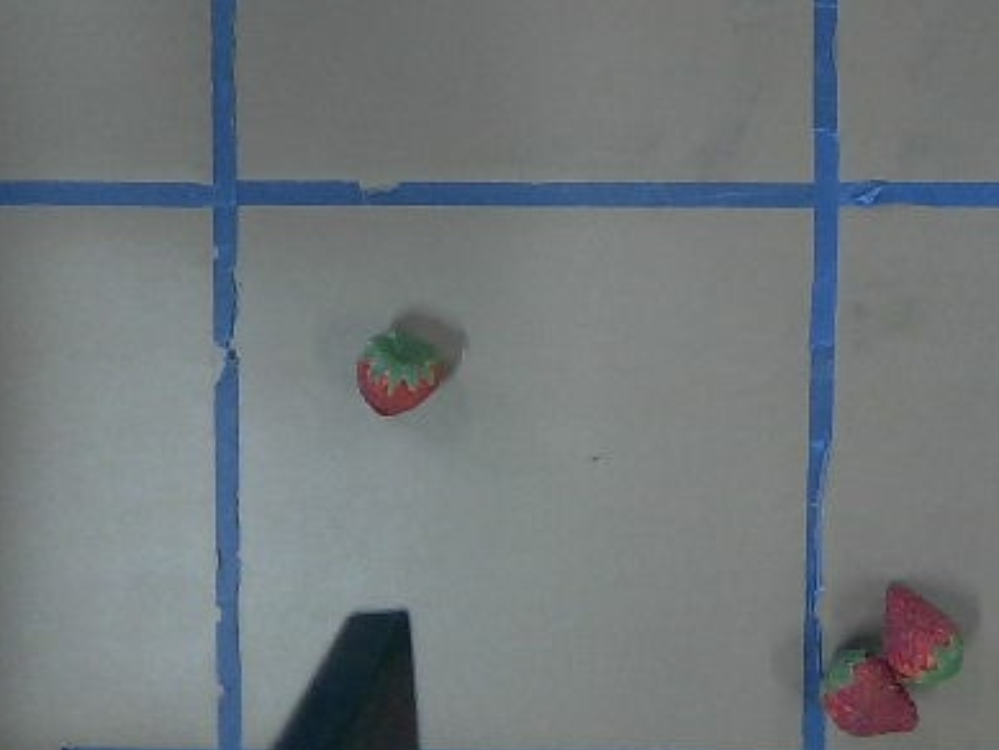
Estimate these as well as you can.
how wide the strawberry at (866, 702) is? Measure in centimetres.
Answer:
about 3.1 cm
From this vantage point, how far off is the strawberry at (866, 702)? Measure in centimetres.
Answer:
about 46.9 cm
